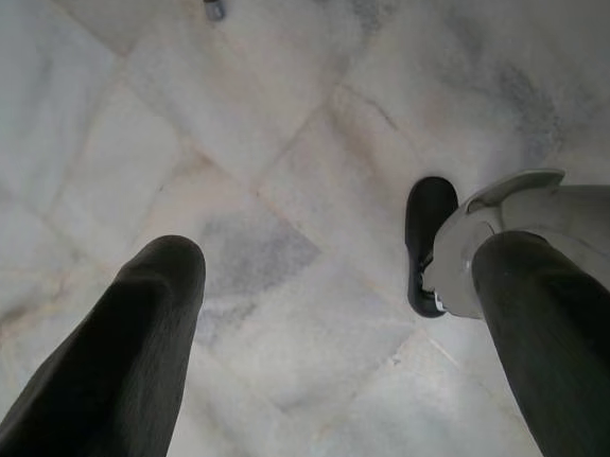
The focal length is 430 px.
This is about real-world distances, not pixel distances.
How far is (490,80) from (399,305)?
32.4 cm

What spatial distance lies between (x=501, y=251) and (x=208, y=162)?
56.8 cm

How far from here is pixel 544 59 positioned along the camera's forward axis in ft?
1.778

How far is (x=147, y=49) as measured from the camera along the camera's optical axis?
2.020 feet

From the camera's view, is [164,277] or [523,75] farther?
[523,75]

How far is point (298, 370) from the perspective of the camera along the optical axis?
0.638 meters

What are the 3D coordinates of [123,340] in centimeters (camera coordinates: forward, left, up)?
(6.4, 2.7, -1.7)

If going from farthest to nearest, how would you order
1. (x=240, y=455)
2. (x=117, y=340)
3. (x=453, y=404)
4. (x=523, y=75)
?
(x=240, y=455) > (x=453, y=404) > (x=523, y=75) > (x=117, y=340)

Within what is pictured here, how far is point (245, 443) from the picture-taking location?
0.665 metres

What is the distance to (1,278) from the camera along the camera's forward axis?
27.58 inches

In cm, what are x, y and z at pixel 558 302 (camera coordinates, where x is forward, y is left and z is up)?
(7.0, -4.2, -1.2)

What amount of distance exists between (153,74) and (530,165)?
535 millimetres

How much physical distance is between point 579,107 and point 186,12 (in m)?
0.540

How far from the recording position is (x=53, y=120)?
652mm

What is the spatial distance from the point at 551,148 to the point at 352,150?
0.844 ft

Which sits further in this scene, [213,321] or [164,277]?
[213,321]

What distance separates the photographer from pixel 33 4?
64.5cm

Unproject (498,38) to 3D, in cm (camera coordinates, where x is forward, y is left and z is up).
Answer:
(55.0, -24.8, 24.4)

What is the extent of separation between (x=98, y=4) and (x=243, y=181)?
33.2 centimetres

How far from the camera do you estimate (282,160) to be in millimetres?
606

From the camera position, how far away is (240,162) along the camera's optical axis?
61.5cm

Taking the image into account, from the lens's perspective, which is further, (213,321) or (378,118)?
(213,321)

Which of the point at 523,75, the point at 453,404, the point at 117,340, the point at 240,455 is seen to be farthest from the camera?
the point at 240,455
